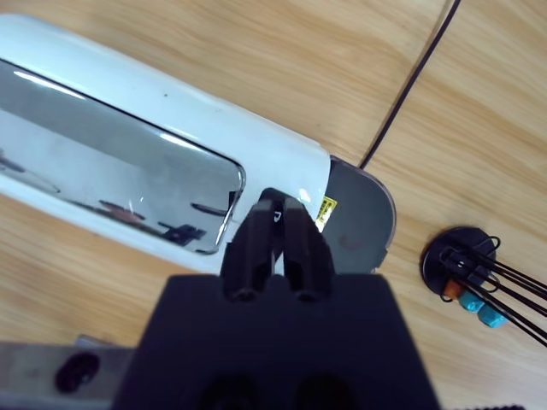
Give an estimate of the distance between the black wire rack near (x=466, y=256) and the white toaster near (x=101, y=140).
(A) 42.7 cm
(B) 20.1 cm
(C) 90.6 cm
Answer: A
